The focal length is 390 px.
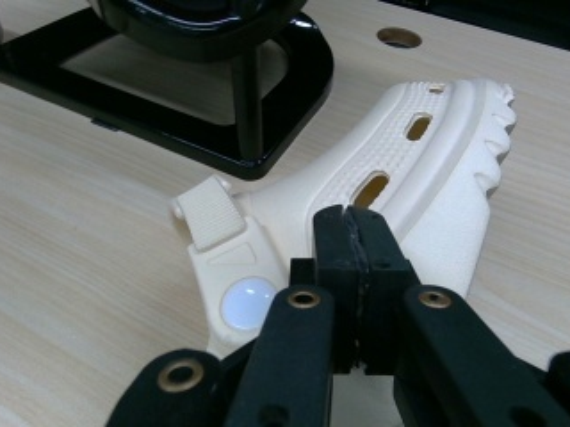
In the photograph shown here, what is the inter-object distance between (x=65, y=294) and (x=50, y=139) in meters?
0.14

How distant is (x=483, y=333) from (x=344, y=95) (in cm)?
30.6

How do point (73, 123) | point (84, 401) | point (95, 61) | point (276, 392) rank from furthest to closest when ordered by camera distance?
point (95, 61) → point (73, 123) → point (84, 401) → point (276, 392)

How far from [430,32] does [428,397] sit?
451 mm

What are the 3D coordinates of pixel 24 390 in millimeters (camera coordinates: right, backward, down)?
(-115, -179, 79)

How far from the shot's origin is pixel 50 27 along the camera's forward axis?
0.37 m

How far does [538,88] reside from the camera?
35.8cm

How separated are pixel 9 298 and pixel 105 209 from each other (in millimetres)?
68

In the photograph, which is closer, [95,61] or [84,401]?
[84,401]

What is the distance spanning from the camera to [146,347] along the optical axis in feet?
0.63

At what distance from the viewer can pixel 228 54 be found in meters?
0.20

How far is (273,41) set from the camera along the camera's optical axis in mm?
394

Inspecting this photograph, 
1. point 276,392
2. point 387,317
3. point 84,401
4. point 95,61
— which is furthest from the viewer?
point 95,61

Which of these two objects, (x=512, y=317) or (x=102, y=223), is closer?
(x=512, y=317)

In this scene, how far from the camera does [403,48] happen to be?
0.40 metres

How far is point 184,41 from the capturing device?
0.629 feet

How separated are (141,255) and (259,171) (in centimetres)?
9.0

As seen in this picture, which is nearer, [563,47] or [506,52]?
[506,52]

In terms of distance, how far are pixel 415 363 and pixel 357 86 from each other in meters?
0.32

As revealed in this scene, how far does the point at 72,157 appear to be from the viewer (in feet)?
0.91

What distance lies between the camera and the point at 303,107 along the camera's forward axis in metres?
0.30

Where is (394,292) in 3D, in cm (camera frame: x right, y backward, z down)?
(2.2, -7.7, 1.6)

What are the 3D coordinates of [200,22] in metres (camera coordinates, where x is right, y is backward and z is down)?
(-0.040, -0.188, -0.092)
